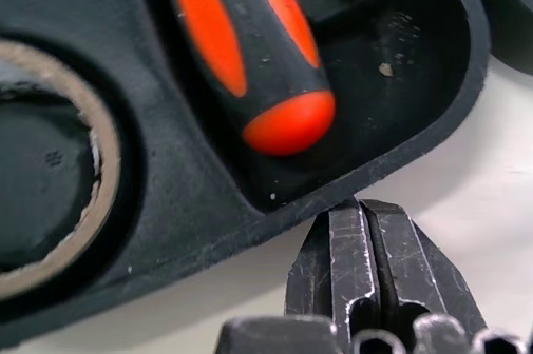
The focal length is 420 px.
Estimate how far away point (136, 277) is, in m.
0.08
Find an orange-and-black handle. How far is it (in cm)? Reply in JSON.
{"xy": [251, 41], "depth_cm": 8.6}
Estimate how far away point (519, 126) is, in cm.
11.4
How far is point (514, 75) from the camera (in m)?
0.12
